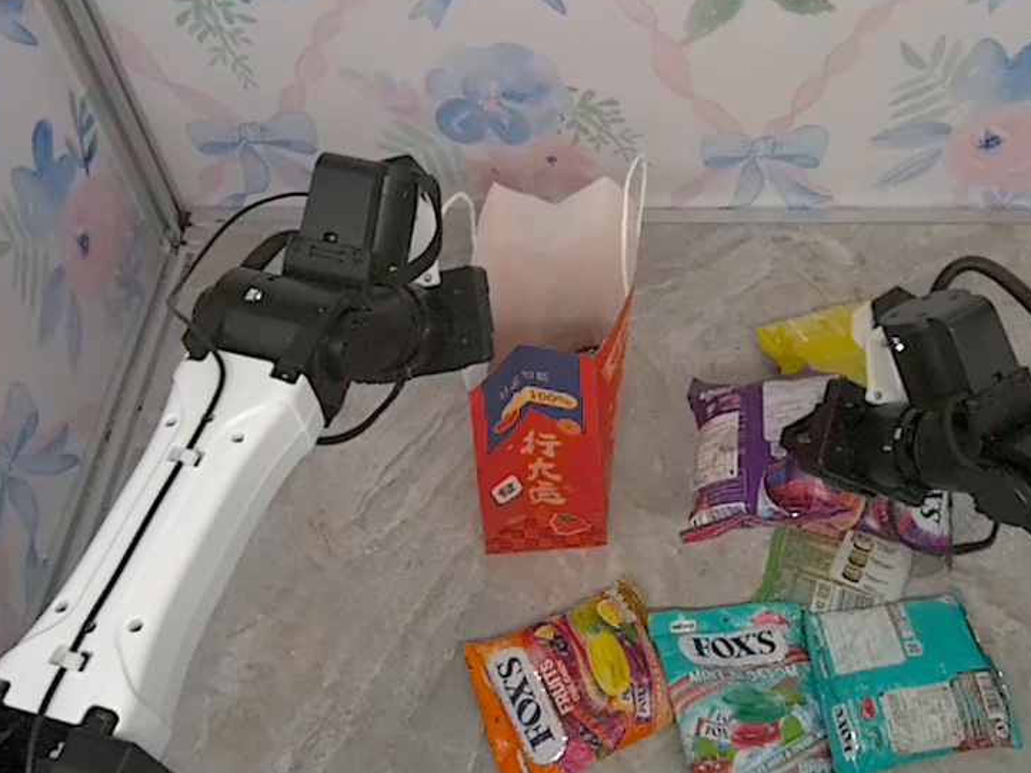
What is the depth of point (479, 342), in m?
0.700
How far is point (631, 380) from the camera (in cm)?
109.0
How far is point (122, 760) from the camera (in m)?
0.400
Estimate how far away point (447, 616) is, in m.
0.927
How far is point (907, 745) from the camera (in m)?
0.836
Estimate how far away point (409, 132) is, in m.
1.179
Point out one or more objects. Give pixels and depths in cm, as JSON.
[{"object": "red paper gift bag", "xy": [547, 402], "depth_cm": 82.0}, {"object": "teal candy packet back side", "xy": [896, 679], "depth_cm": 86.4}, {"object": "teal Fox's front candy packet", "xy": [747, 690], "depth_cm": 85.8}, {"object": "orange Fox's candy packet", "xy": [569, 693], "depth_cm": 85.3}]
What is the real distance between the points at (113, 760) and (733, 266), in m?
0.884
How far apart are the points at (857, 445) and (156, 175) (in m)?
0.871
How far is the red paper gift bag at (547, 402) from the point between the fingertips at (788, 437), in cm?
18.9
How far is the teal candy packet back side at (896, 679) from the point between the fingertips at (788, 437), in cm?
22.2
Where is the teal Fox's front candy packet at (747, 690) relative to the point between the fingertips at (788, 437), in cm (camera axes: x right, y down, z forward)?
-2.9, 20.6, 2.9
